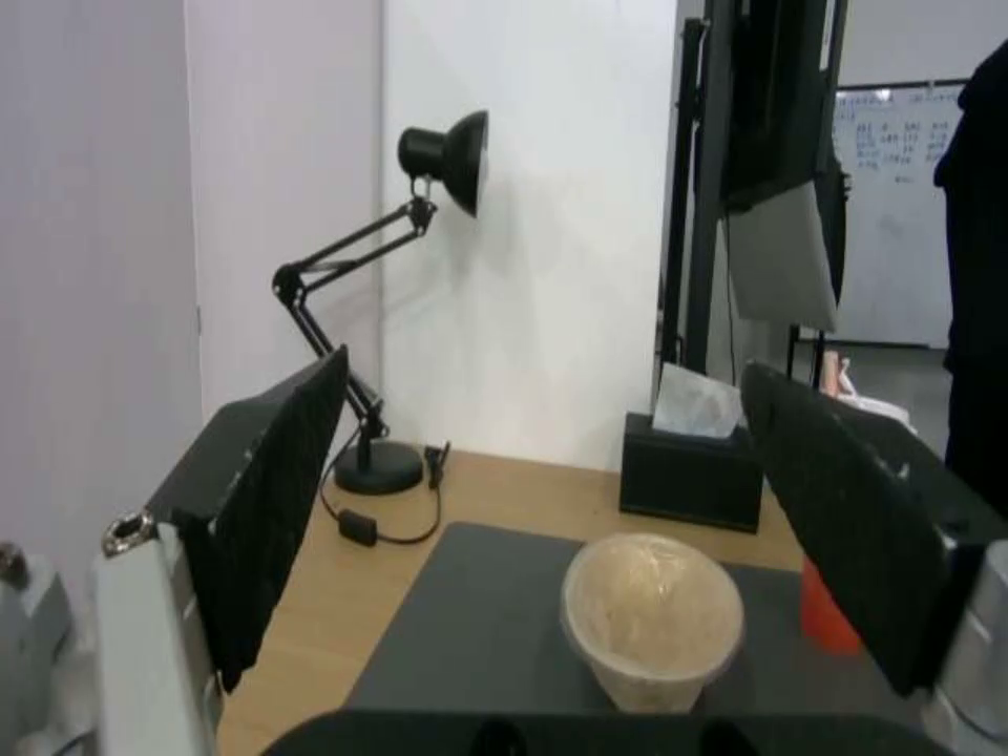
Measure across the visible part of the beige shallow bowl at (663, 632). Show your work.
Actual size ≈ 15.5 cm
Edge pixels: (574, 557), (716, 676)
Apparent size = sqrt((716 - 574)^2 + (676 - 557)^2) = 185 px
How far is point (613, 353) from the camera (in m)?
0.92
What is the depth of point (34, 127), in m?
0.73
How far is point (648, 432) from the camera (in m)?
0.78
